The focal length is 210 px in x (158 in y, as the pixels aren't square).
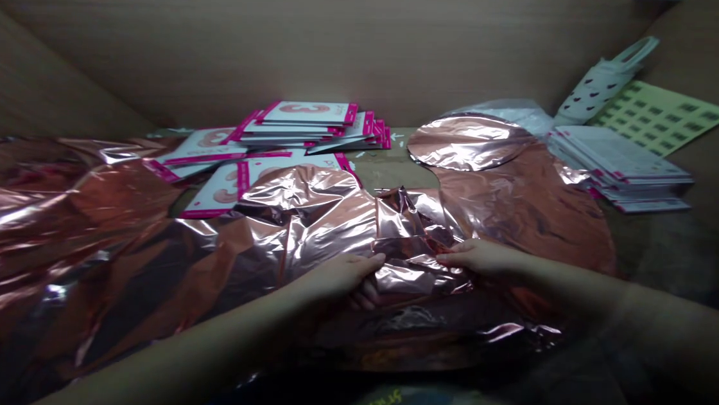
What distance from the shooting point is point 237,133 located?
48.8 cm

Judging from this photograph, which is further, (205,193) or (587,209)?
(205,193)

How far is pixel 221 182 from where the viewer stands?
46.0cm

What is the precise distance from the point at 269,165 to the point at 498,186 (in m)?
0.462

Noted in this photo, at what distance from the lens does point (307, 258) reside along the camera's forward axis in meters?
0.326

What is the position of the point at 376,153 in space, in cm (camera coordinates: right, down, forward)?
(4.3, -15.9, 49.7)

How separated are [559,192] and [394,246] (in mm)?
365

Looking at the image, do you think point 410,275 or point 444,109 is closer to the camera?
point 410,275

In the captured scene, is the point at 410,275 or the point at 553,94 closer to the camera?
the point at 410,275

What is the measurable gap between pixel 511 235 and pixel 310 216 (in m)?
0.338

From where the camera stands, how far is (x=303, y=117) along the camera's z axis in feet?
1.537

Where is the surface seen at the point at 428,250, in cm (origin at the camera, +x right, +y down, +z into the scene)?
(10.1, 9.4, 29.3)

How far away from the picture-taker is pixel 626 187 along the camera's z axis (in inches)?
10.90

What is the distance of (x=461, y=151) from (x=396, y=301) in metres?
0.406

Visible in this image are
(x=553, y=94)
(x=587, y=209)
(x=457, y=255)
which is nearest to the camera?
(x=457, y=255)

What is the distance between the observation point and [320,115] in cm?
46.8

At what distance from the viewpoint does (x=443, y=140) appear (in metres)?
0.479

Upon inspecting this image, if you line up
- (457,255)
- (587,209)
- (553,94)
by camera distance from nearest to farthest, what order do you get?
(457,255) < (587,209) < (553,94)

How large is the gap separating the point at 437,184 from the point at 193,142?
21.20 inches

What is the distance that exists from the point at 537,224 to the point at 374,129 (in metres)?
0.432

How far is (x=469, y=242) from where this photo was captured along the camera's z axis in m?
0.250

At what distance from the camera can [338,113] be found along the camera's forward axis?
1.548 ft

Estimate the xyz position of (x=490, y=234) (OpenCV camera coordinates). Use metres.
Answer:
(0.214, 0.071, 0.306)
